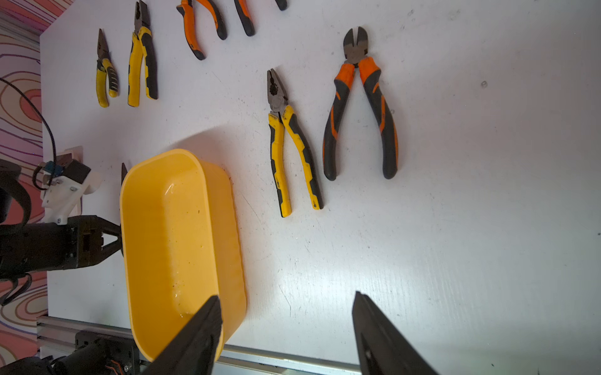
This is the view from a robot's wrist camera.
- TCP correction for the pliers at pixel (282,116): 1.4 centimetres to the left, 4.5 centimetres up
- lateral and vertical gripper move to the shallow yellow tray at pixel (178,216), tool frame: 18.8 centimetres to the left, 10.5 centimetres down
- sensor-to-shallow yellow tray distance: 34.3 centimetres
